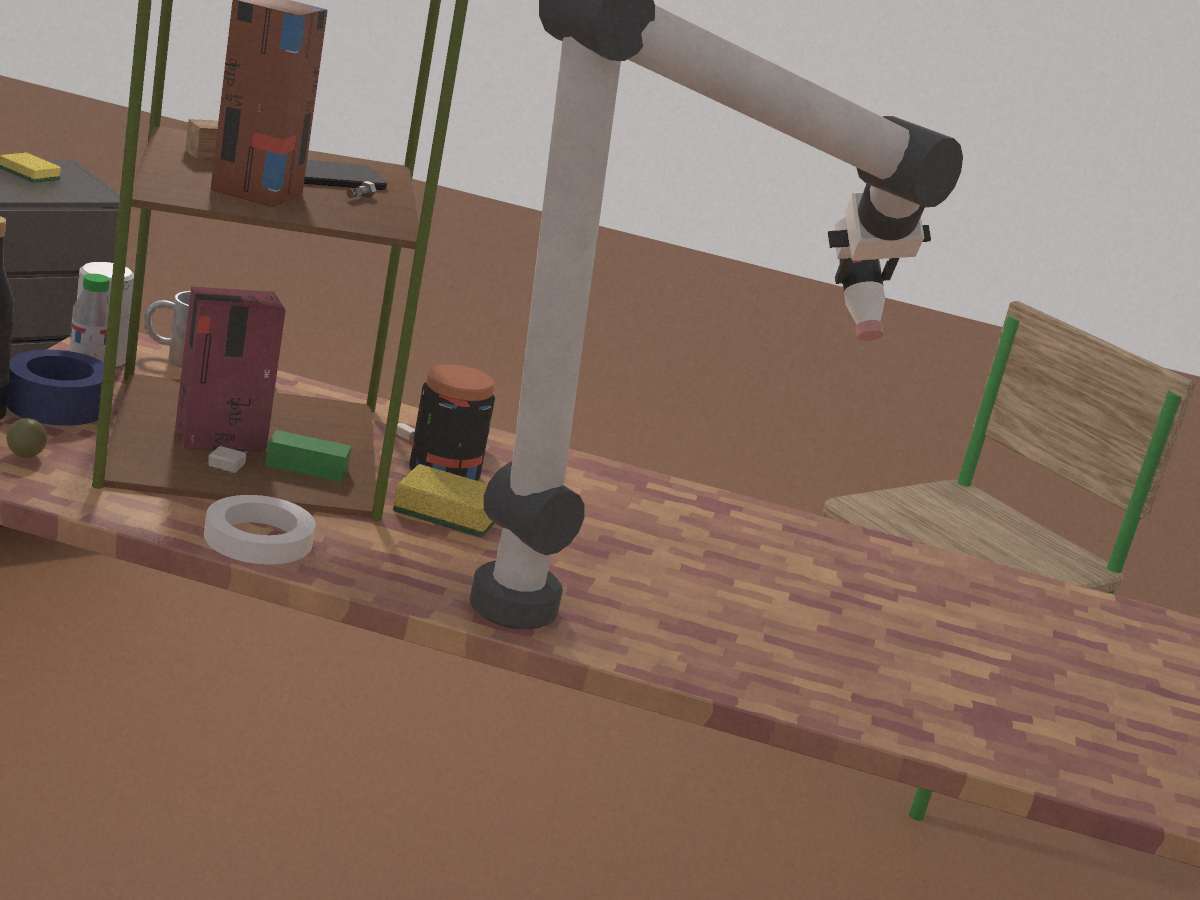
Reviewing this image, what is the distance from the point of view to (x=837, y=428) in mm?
5036

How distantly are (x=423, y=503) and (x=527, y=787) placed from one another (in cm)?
120.2

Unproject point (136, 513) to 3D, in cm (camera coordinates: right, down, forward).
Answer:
(-49.0, 6.7, 181.9)

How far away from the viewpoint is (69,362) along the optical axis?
80.70 inches

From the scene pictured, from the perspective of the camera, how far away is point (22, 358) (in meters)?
2.016

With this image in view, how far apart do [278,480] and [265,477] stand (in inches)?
0.60

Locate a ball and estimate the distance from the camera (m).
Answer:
(26,437), 1.864 m

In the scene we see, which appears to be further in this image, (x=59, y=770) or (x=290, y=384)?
(x=59, y=770)

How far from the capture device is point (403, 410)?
7.319 feet

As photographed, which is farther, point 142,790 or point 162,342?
point 142,790

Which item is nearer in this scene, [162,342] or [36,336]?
[162,342]

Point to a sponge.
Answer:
[443, 500]

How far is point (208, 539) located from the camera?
1.786 metres

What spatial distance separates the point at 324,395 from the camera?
7.298 feet

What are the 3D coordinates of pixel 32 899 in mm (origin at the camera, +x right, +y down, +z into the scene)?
(-822, 651, 2495)

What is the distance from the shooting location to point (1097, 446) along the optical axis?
3246 millimetres

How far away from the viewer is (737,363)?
540.7cm

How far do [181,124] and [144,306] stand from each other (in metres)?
2.167

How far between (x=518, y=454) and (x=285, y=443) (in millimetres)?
380
